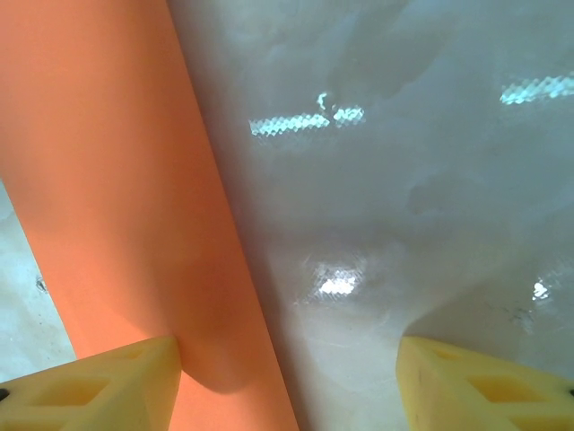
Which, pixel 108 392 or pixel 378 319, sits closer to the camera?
pixel 108 392

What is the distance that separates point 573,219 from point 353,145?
46 millimetres

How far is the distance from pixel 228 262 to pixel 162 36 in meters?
0.053

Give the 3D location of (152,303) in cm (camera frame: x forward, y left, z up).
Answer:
(9.3, 3.6, -2.2)

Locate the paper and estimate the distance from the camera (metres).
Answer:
[117,180], 0.084 metres

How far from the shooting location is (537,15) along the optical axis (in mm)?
60

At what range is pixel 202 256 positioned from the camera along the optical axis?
0.279ft

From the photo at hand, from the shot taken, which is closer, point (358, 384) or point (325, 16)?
point (325, 16)

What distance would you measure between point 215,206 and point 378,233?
39mm

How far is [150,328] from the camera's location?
0.316 feet

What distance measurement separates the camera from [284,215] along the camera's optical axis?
0.087 meters

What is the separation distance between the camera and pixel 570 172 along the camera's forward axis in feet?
0.217

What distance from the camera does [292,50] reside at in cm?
7.4

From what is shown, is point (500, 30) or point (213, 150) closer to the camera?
point (500, 30)

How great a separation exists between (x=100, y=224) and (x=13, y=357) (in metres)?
0.108

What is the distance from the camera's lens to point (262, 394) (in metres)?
0.100

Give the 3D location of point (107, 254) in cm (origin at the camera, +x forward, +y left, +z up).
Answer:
(9.4, 4.8, -0.9)

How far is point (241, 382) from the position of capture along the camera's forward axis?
0.097 meters
